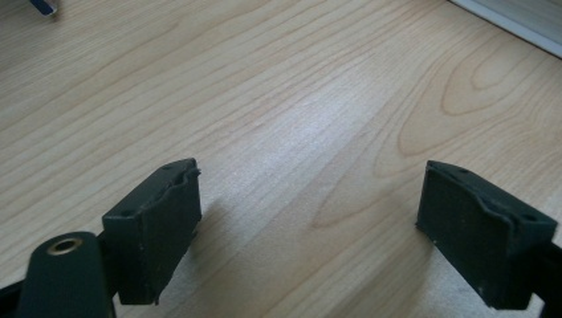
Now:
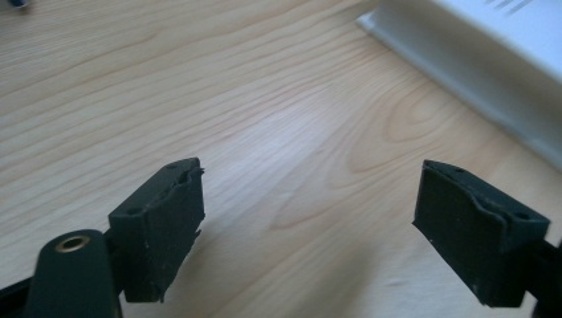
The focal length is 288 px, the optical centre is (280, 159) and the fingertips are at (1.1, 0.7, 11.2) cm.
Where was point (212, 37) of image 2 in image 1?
[236, 17]
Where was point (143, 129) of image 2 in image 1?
[172, 126]
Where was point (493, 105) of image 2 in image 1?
out of view
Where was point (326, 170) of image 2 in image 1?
[373, 155]
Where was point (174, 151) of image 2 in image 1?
[204, 147]
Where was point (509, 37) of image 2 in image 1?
out of view
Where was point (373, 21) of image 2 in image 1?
out of view
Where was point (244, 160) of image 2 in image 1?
[279, 151]
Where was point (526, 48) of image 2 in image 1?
out of view
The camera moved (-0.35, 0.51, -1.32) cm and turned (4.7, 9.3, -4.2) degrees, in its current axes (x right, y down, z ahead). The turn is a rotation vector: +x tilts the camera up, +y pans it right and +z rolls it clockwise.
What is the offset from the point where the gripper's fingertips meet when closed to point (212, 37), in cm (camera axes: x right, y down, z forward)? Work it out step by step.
Same point in image 1: (236, 17)
Lens distortion: small
Without the rotation = (236, 17) rotated by (-4.7, -9.3, 4.2) degrees = (199, 36)
Parallax in x = 199 - 212 = -13 px
Pixels from centre = 199 - 280 = -81 px
Depth = (focal length * move right - pixels from centre * move ahead) / parallax = (288 * (-0.35) - (-81) * (-1.32)) / (-13) = (-100.8 - 106.92) / (-13) = -207.72 / (-13) = 16.0 cm
Right of the camera = (x - centre x) * depth / focal length = (212 - 280) * 16.0 / 288 = -3.8 cm
Down from the camera = (y - centre y) * depth / focal length = (37 - 159) * 16.0 / 288 = -6.8 cm
Offset = (right, down, depth) - fingertips = (-3.8, -6.8, 16.0) - (1.1, 0.7, 11.2) = (-4.9, -7.5, 4.8) cm
Between the fingers? no
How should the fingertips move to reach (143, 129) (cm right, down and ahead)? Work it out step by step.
Same point in image 1: (172, 126)
Lens distortion: small
Without the rotation = (172, 126) rotated by (-4.7, -9.3, 4.2) degrees = (118, 138)
Parallax in x = 118 - 143 = -25 px
Pixels from centre = 118 - 280 = -162 px
Depth = (focal length * move right - pixels from centre * move ahead) / parallax = (288 * (-0.35) - (-162) * (-1.32)) / (-25) = (-100.8 - 213.84) / (-25) = -314.64 / (-25) = 12.6 cm
Right of the camera = (x - centre x) * depth / focal length = (143 - 280) * 12.6 / 288 = -6.0 cm
Down from the camera = (y - centre y) * depth / focal length = (129 - 159) * 12.6 / 288 = -1.3 cm
Offset = (right, down, depth) - fingertips = (-6.0, -1.3, 12.6) - (1.1, 0.7, 11.2) = (-7.1, -2.0, 1.4) cm
Between the fingers? no
